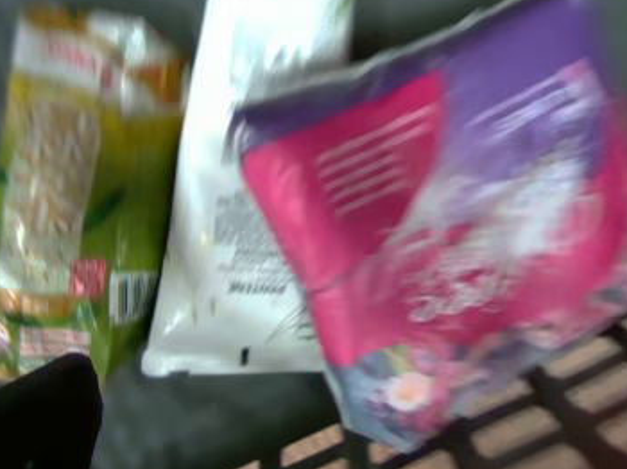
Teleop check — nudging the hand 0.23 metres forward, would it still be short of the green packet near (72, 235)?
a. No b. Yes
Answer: a
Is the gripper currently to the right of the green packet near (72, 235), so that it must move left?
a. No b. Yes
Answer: b
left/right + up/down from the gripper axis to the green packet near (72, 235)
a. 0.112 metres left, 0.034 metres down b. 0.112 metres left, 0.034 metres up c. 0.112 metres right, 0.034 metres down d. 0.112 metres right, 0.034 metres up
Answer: a
